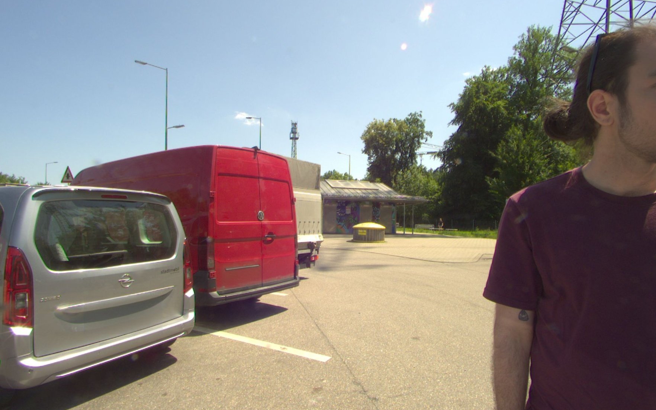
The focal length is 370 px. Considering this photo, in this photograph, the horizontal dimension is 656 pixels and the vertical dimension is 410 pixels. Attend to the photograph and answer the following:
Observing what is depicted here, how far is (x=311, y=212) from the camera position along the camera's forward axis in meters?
9.19

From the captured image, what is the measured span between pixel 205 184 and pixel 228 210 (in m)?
0.46

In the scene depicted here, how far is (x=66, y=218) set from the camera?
319cm

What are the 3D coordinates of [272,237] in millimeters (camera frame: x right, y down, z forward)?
(-865, 481, 5632)

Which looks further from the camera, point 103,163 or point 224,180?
point 103,163

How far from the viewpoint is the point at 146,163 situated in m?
5.88

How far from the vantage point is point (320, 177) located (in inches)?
379

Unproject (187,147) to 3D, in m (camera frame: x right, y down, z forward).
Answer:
(-2.04, -0.80, 5.27)

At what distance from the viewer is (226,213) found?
5029 millimetres

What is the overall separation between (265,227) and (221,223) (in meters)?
0.80

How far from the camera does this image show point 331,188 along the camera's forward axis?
30346 millimetres

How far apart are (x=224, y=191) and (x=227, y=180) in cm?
15

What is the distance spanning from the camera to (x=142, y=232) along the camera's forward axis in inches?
140

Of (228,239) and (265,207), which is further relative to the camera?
(265,207)

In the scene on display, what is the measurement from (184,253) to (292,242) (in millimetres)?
2380

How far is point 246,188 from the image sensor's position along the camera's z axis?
5.35 metres

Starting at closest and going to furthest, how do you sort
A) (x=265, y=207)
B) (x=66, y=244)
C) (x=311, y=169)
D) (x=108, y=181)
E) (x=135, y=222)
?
(x=66, y=244)
(x=135, y=222)
(x=265, y=207)
(x=108, y=181)
(x=311, y=169)

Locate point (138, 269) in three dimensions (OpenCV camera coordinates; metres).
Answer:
(-1.77, 0.58, 3.35)

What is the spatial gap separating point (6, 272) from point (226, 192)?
273cm

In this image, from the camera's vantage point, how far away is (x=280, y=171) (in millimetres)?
6014

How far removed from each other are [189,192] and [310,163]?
448 centimetres

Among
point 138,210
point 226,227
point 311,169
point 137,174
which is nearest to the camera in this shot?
point 138,210
